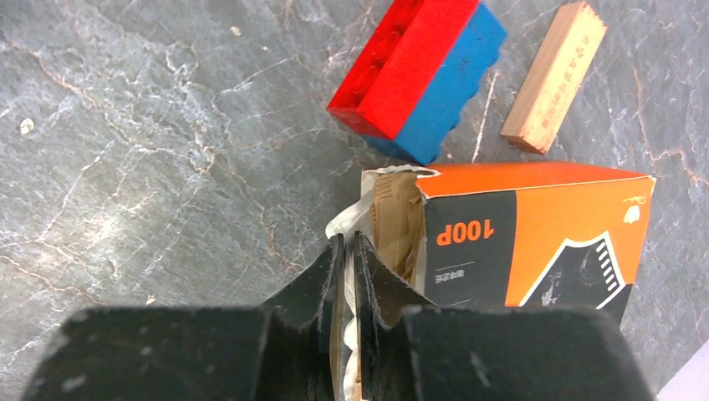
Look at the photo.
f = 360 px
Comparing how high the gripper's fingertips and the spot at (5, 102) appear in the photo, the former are lower.
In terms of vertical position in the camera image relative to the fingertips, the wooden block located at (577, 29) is further up.
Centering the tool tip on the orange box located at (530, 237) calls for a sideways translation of 7.8 cm to the right.
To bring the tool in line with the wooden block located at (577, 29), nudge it right.
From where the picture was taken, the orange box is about 15.4 cm away.
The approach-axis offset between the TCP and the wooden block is 10.3 cm.
